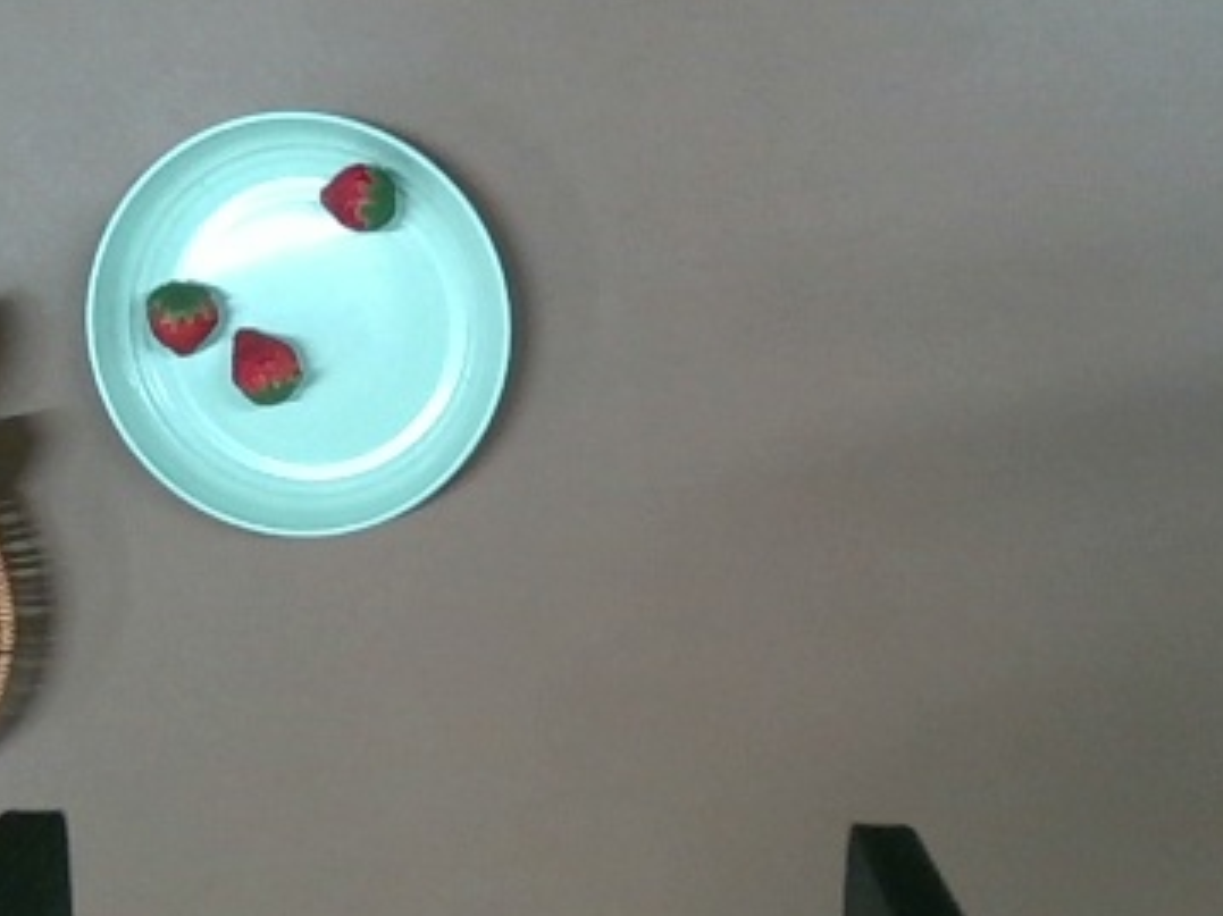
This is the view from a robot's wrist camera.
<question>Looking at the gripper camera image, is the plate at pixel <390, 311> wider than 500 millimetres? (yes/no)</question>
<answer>no</answer>
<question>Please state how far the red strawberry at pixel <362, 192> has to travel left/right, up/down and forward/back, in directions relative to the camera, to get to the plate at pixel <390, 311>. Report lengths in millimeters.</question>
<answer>right by 8 millimetres; down by 51 millimetres; forward by 40 millimetres</answer>
